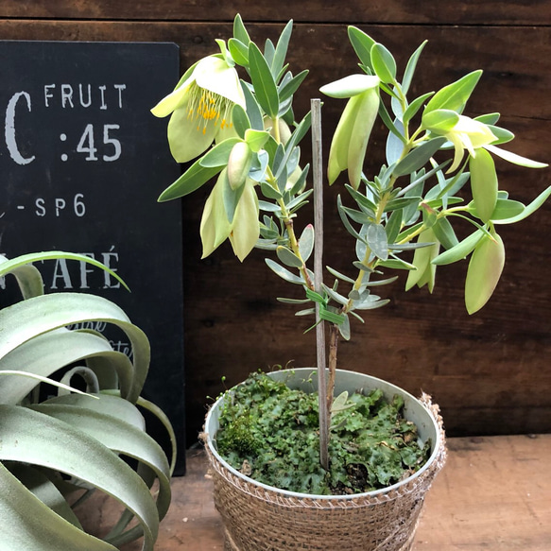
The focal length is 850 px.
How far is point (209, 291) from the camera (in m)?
0.635
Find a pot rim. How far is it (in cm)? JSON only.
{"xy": [332, 496], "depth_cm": 45.6}
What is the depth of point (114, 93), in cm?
56.5
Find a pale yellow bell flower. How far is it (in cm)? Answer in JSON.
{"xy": [352, 125], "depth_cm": 40.8}
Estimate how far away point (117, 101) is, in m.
0.566
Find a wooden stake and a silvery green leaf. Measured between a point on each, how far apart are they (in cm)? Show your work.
Wooden stake: at (318, 278), depth ≈ 46.3 cm
Silvery green leaf: at (263, 81), depth ≈ 42.2 cm
Difference in the image plane ≈ 10.2 cm
Depth difference = 46.3 − 42.2 = 4.1 cm
Total distance = √(difference in the image plane² + depth difference²) = √(10.2² + 4.1²) = 11.0 cm
